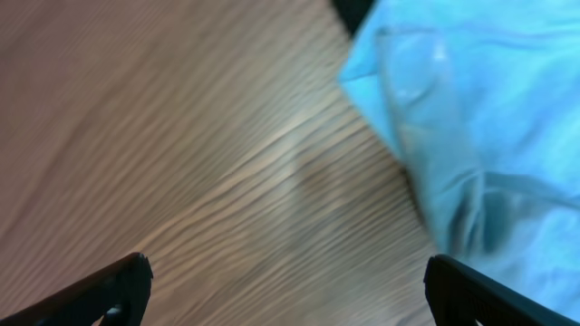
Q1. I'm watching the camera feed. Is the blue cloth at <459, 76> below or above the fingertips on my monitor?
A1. above

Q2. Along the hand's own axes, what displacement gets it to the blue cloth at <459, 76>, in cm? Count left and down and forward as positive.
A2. (-10.2, -4.5, 10.7)

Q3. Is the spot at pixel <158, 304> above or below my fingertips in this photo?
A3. below

